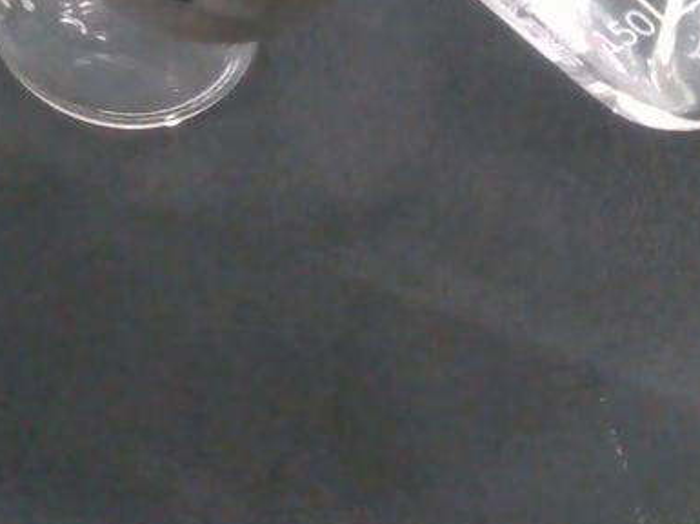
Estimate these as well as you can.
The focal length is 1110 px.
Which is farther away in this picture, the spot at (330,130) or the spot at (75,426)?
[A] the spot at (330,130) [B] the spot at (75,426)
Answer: A
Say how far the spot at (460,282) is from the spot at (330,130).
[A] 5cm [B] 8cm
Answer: A
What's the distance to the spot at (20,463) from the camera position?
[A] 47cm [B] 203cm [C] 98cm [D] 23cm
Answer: D
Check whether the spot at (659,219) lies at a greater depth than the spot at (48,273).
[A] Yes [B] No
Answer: A
